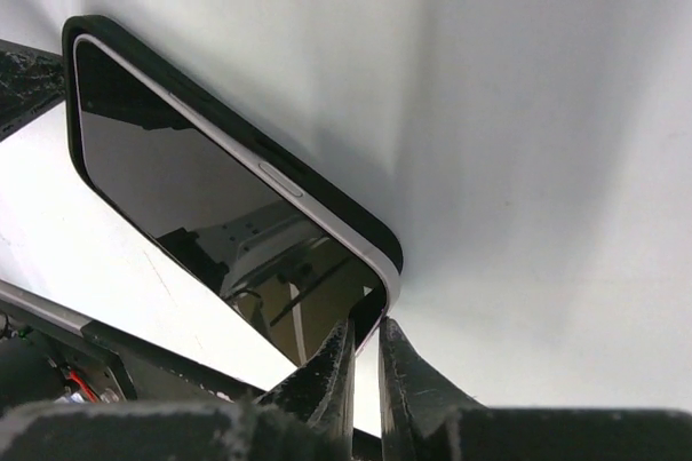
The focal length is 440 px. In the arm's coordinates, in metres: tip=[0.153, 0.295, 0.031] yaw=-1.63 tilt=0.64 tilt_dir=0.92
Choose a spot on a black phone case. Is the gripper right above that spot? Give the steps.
Black phone case: at (97, 25)
Spot straight below the gripper: (365, 316)
Gap right in the picture ≈ -0.110 m
Gap up in the picture ≈ 0.085 m
Picture right, in the arm's axes = (cos(yaw), sin(yaw)) = (cos(-1.63), sin(-1.63)) = (-0.059, -0.998)
Picture up, in the arm's axes = (-sin(yaw), cos(yaw)) = (0.998, -0.059)
Move = gap right × picture right + gap up × picture up = -0.110 × (-0.059, -0.998) + 0.085 × (0.998, -0.059) = (0.091, 0.105) m
Goal = tip + move = (0.153, 0.295) + (0.091, 0.105) = (0.244, 0.400) m
Distance to move = √(0.091² + 0.105²) = 0.139 m
Lined up (within 0.02 m)? 0.139 ≥ 0.02, so no
